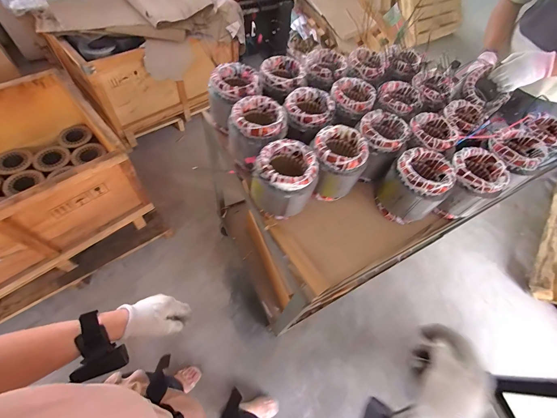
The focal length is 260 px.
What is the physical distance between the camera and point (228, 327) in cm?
135.4

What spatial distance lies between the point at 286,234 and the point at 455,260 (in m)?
1.436

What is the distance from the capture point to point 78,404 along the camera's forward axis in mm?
214

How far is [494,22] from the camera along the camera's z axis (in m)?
1.047

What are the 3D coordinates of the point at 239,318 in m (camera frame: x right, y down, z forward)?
(-0.205, 0.575, 1.371)

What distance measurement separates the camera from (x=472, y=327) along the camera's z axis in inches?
58.51

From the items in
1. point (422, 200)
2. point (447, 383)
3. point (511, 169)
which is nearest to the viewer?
point (447, 383)

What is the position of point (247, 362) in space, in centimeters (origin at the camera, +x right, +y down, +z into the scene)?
(-15.3, 74.7, 127.2)

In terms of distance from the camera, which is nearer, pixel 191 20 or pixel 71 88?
pixel 71 88

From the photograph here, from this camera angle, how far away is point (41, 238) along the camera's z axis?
103.4 centimetres

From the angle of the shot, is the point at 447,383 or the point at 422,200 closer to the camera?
the point at 447,383

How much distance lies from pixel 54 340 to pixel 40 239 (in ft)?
3.056

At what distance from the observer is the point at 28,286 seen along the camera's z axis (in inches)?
46.59

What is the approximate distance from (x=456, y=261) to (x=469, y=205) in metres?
1.105

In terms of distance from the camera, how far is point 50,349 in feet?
1.164

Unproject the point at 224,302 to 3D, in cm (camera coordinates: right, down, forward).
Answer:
(-28.9, 50.4, 140.8)

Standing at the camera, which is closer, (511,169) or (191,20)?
(511,169)

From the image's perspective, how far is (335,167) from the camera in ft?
2.110

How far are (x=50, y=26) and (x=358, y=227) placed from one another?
6.128 feet

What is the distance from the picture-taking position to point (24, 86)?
114.7 centimetres

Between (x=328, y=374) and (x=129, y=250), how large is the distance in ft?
3.942

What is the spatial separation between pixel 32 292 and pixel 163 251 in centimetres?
57.1

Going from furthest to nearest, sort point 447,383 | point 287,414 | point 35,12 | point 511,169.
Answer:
point 35,12
point 287,414
point 511,169
point 447,383
